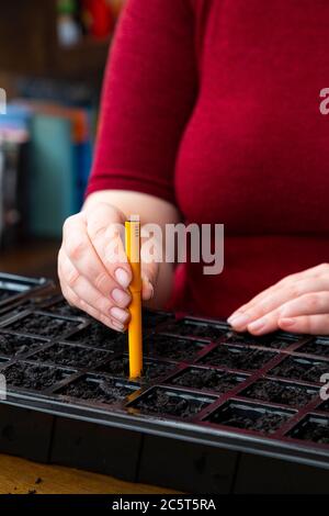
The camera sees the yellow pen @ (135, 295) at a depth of 112.4 centimetres.
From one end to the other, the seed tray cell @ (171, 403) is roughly 6.2 centimetres.
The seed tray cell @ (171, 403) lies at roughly 105.1 centimetres from the camera.
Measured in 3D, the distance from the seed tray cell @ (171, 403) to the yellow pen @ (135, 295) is 11.2 centimetres.
